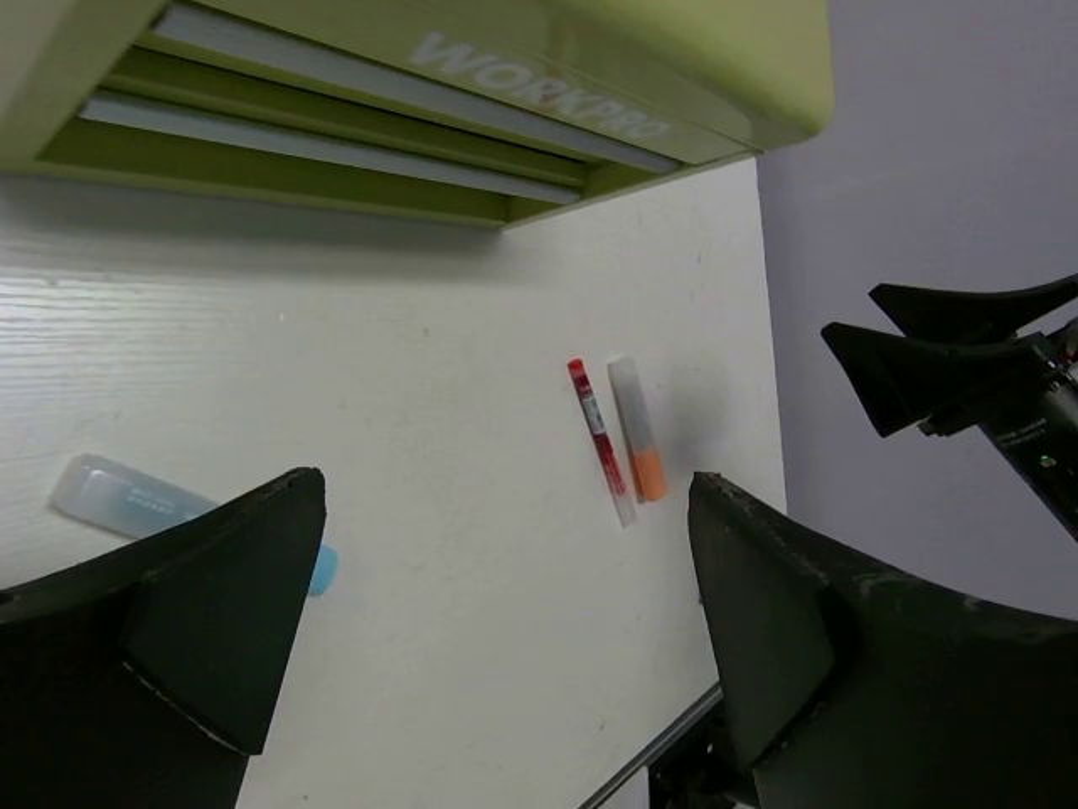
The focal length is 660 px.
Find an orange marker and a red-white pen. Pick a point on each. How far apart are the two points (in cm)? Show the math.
Orange marker: at (649, 476), depth ≈ 53.1 cm
Red-white pen: at (619, 489), depth ≈ 51.7 cm
Gap in the image plane ≈ 2.8 cm
Depth gap = 53.1 − 51.7 = 1.4 cm
Distance = √(gap in the image plane² + depth gap²) = √(2.8² + 1.4²) = 3.1 cm
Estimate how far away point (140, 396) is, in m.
0.269
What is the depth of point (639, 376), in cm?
55.1
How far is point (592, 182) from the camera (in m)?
0.367
